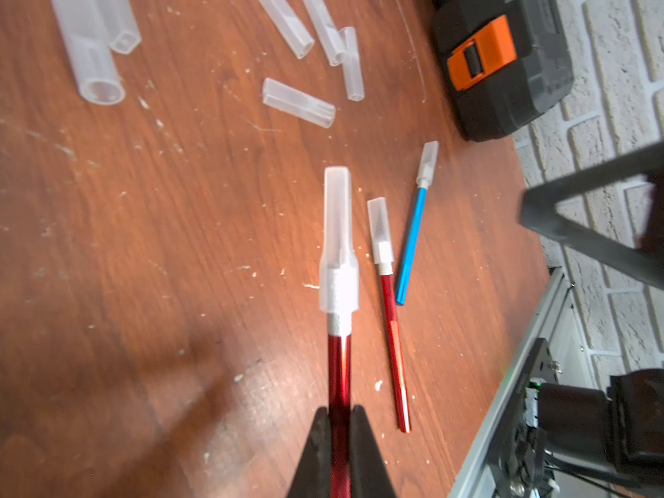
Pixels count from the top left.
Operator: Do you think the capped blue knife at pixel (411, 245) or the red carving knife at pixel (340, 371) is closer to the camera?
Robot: the red carving knife
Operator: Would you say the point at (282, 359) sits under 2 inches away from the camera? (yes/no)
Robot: no
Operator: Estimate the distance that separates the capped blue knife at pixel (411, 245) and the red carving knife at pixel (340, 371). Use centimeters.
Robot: 14.1 centimeters
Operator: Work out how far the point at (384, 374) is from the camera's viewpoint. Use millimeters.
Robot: 177 millimeters
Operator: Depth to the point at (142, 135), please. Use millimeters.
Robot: 115 millimeters
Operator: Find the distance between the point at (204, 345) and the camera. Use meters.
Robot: 0.116 meters
